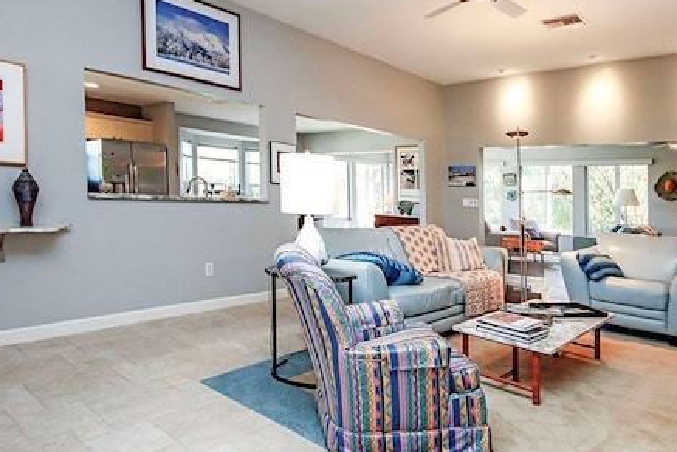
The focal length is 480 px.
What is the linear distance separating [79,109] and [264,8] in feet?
7.00

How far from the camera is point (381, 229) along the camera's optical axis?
4416mm

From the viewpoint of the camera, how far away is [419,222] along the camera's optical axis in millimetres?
8014

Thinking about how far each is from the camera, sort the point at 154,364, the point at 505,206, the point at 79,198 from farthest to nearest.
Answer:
the point at 505,206 → the point at 79,198 → the point at 154,364

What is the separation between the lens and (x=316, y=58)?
578 centimetres

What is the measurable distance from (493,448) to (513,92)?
20.2 feet

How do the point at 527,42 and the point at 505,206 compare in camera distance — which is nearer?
the point at 527,42

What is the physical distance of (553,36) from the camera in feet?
17.7

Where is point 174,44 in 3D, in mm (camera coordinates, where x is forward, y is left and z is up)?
(4398, 1471, 1633)

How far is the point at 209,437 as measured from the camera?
2.21m

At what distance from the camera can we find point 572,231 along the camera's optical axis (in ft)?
31.2

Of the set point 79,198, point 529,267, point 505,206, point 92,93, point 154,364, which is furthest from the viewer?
point 505,206

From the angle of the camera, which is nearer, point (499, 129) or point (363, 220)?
point (499, 129)

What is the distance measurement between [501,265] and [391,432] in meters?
3.04

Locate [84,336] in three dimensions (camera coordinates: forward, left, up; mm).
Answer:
(3788, 1974, -865)

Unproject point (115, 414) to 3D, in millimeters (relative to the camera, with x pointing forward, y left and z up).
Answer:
(2440, 1122, -950)

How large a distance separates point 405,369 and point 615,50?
566cm

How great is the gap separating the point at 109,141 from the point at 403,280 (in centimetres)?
476

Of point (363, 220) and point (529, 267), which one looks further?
point (363, 220)

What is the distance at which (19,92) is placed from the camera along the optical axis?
3541mm

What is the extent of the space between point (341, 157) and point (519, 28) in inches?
226

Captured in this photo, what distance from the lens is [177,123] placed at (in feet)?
26.3

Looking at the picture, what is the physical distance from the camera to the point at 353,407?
1985 mm
